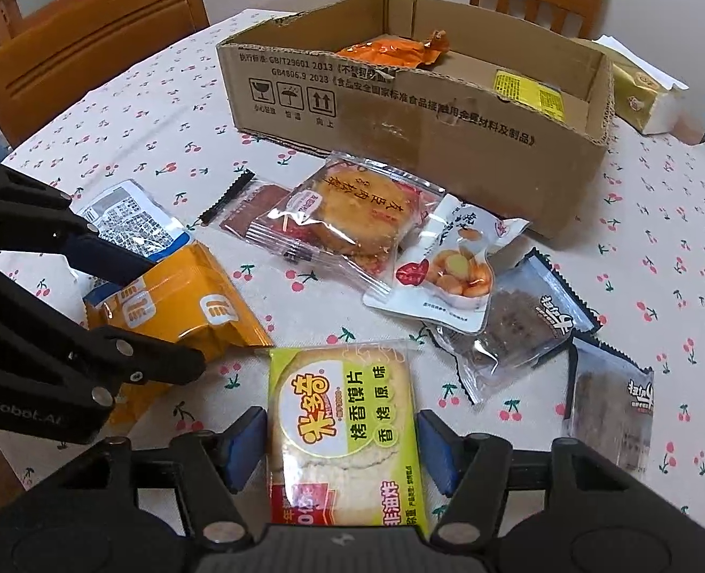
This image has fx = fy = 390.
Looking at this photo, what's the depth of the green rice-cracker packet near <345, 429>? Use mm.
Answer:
129
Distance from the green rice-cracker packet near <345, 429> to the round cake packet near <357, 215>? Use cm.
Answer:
11.1
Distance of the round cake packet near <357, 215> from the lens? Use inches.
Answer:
7.9
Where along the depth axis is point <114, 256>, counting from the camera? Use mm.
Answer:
163
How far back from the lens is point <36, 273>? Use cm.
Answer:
21.6
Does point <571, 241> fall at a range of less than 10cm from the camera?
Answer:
No.
